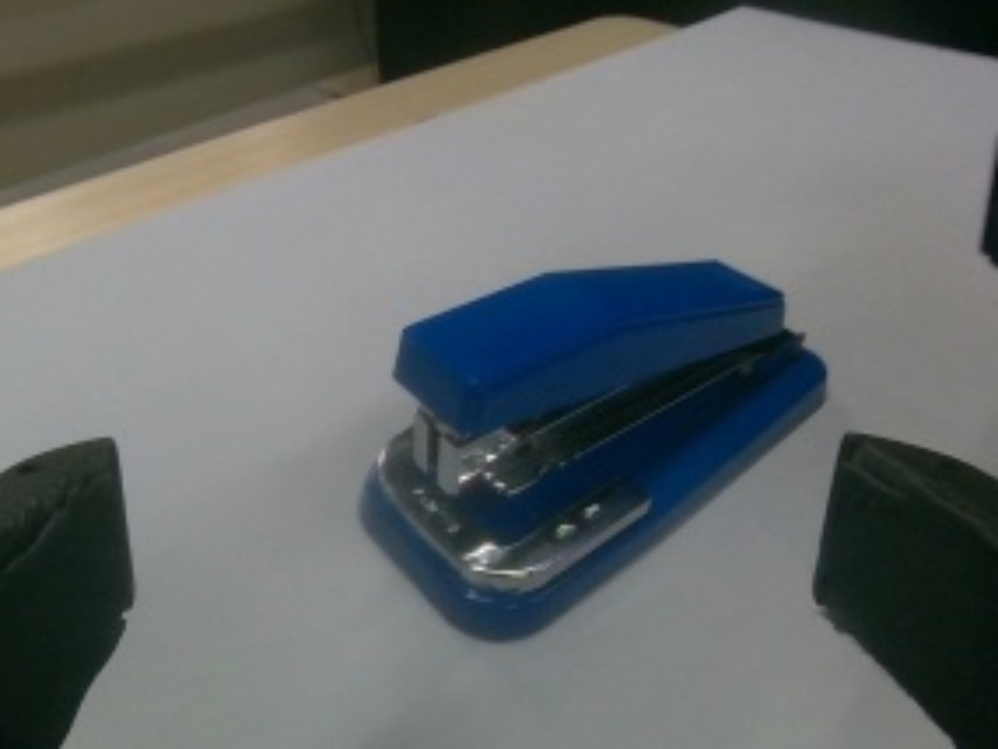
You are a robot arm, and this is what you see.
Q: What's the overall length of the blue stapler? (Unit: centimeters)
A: around 11.3 centimetres
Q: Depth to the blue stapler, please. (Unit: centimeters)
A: around 16.4 centimetres
